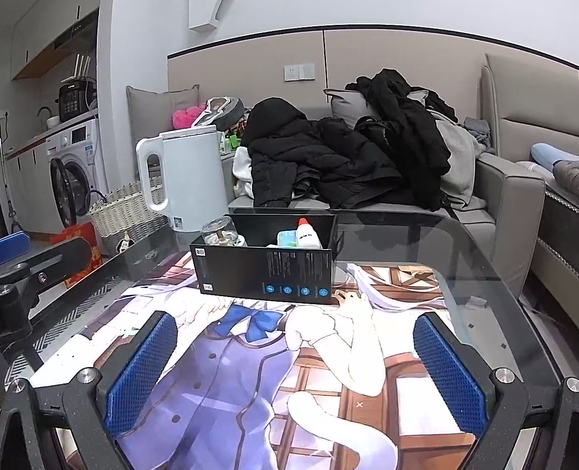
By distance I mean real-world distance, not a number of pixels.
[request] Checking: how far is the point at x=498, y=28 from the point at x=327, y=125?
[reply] 127.6 centimeters.
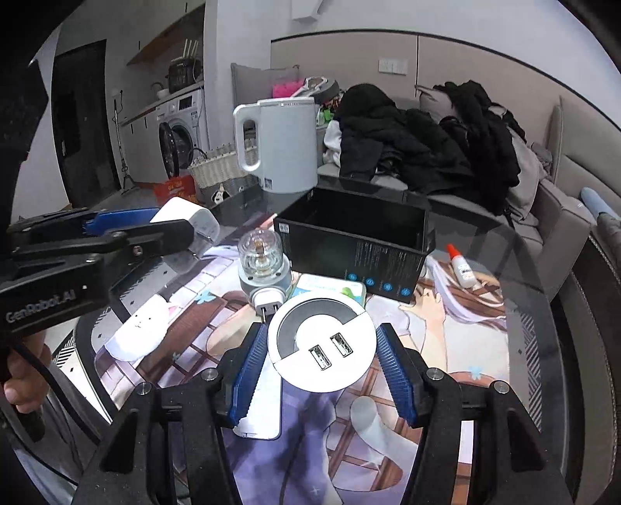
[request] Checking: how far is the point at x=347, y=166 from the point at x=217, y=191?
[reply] 67.6 centimeters.
